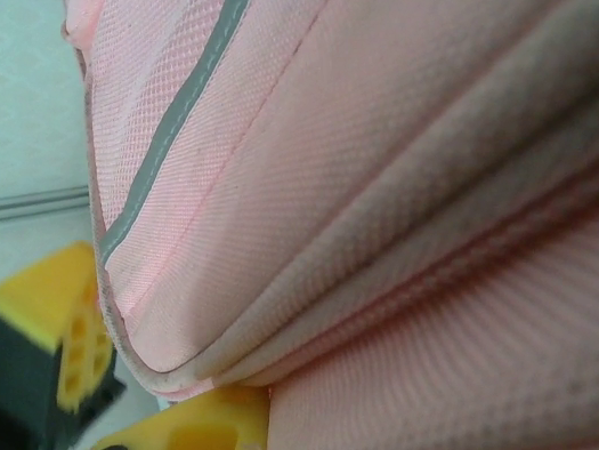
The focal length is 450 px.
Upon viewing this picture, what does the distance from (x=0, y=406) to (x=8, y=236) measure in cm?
67.7

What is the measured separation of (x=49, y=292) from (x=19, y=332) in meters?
0.017

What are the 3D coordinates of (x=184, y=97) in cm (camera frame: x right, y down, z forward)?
(-2.6, -2.9, 10.2)

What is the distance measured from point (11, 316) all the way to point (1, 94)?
0.458 metres

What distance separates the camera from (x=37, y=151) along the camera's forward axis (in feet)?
2.052

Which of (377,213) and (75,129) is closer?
(377,213)

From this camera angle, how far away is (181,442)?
6.9 cm

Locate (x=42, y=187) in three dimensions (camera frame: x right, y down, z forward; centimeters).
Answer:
(-42.3, -6.1, 72.1)

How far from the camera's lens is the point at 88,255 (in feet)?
0.571

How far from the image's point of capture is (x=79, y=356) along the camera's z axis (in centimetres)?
16.9

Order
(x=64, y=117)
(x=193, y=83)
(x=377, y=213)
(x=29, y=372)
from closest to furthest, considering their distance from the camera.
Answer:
(x=377, y=213), (x=193, y=83), (x=29, y=372), (x=64, y=117)

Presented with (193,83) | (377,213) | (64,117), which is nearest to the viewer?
(377,213)

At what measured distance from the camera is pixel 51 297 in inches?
6.33

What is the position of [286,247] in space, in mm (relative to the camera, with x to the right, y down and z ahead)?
(-2, 3, 67)

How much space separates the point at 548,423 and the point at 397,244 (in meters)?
0.023

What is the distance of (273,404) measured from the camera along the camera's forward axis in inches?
2.77

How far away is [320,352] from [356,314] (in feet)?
0.036

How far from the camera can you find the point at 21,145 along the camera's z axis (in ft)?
1.966

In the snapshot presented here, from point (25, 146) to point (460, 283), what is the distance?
0.693 m

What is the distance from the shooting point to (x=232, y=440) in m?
0.072

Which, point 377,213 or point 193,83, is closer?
point 377,213

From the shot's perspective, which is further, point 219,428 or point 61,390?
point 61,390

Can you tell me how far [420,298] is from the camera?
56 mm
